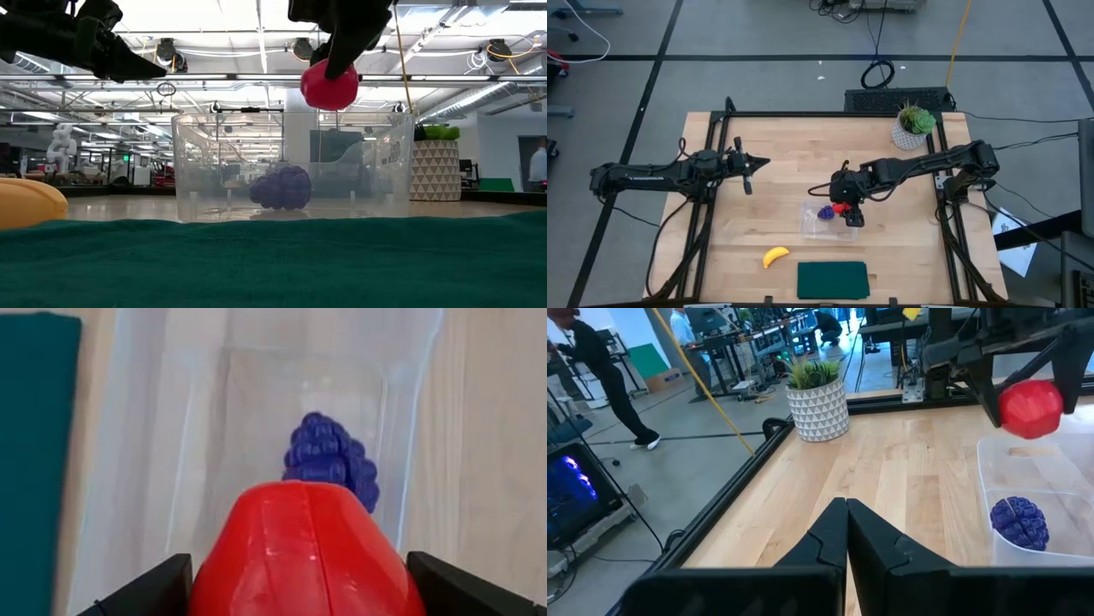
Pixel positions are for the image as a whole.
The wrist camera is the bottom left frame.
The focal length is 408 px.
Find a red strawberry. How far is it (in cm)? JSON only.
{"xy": [307, 600], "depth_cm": 7.2}
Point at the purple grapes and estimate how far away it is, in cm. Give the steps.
Pixel: (329, 455)
Edges: (291, 442), (377, 474)
Apparent span = √((377 − 291)² + (474 − 442)²) = 92 px
True span ≈ 4.4 cm
Depth = focal length × true span ÷ apparent span = 408 × 4.4 ÷ 92 = 19.5 cm
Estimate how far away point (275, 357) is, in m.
0.246
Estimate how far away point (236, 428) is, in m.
0.246
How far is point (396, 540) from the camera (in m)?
0.227
